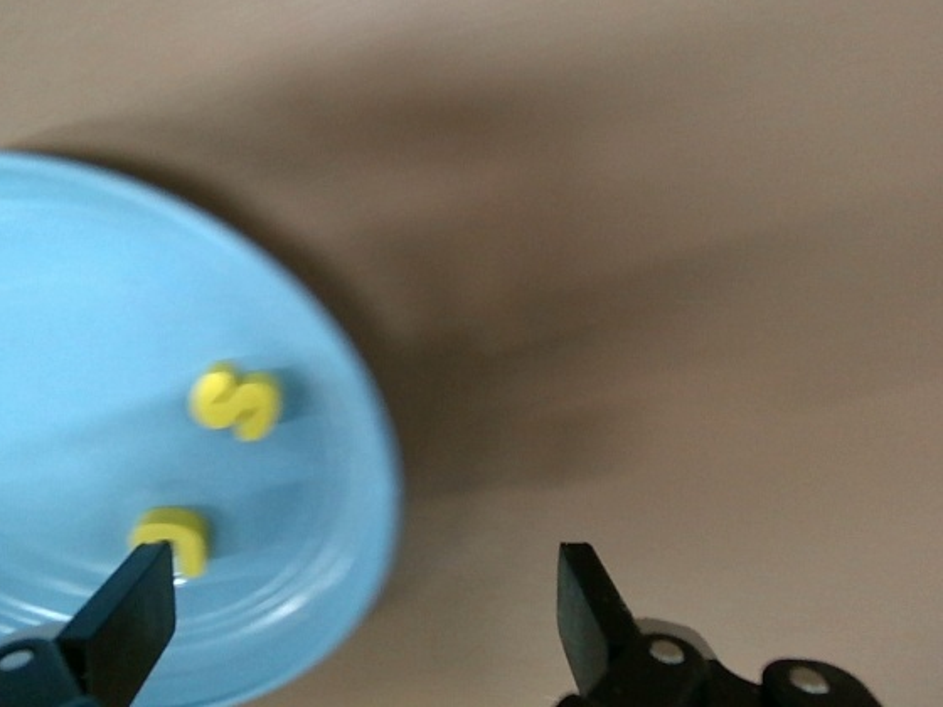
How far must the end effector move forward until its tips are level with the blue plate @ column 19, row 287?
26 mm

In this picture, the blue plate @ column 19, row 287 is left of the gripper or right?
left

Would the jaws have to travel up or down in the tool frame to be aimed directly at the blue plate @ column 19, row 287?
up

